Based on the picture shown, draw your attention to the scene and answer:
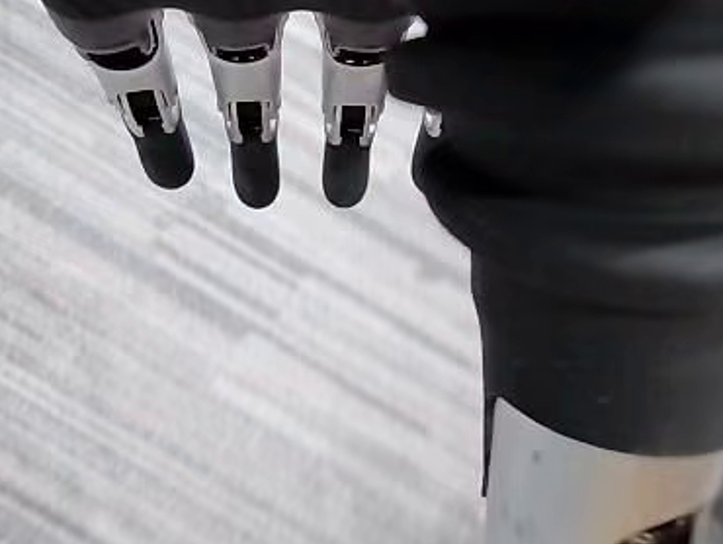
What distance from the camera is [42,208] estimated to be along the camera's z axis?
2.326 ft

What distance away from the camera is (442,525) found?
0.643 m

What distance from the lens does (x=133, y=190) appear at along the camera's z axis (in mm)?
761

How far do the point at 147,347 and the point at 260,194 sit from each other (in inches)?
20.08

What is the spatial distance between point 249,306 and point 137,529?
0.285 meters

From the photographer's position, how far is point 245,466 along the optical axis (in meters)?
0.608

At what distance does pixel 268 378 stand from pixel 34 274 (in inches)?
11.60

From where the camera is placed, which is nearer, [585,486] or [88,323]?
[585,486]

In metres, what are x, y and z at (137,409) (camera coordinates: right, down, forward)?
(-0.241, 0.148, 0.608)

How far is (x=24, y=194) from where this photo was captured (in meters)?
0.711

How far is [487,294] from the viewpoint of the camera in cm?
8.2

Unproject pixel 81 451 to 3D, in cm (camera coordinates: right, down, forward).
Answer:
(-28.7, 18.2, 56.9)

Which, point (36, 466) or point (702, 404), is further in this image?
point (36, 466)

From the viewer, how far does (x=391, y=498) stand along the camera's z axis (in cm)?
64.1

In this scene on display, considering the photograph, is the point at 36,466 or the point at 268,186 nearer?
the point at 268,186

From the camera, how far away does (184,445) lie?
0.601 m

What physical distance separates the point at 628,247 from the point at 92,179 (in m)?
0.790

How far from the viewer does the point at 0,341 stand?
0.607 m

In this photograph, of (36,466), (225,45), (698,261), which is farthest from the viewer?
(36,466)

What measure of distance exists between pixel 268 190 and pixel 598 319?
14.6 cm

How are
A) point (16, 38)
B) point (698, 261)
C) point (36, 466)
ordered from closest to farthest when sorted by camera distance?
point (698, 261) → point (36, 466) → point (16, 38)

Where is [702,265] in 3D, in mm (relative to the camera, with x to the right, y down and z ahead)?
(34, 0, 64)

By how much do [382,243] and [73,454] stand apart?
48.3 cm
